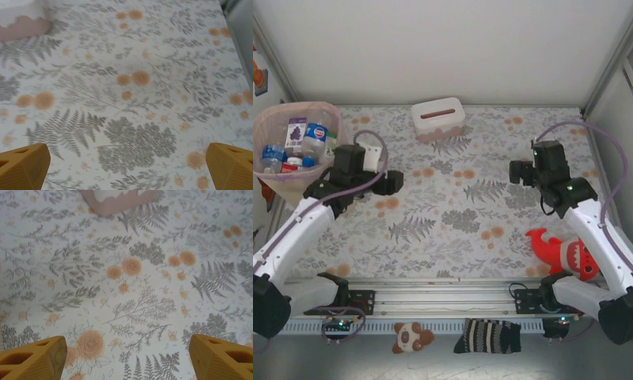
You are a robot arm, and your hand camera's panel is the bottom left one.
Measured in 3D, the distance from the spot at pixel column 234, row 247 to the spot at pixel column 155, row 200 is 25.7 centimeters.
From the viewpoint of this photo, the box at column 118, row 199 is 32.7 centimeters away.
Seen from the camera, the spot at pixel column 90, row 321 lies at a depth of 27.5 centimeters.
The range from the camera to the spot at pixel column 151, row 311 is 30.7 centimeters.
